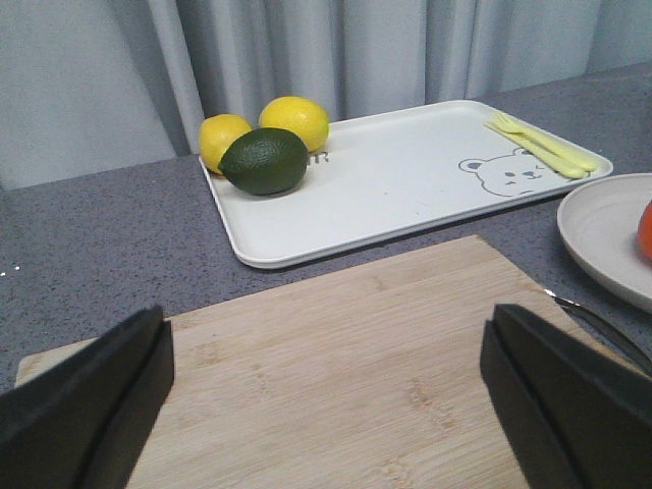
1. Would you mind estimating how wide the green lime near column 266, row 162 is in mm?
73
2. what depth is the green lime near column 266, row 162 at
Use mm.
464
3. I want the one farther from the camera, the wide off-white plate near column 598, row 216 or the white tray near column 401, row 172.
white tray
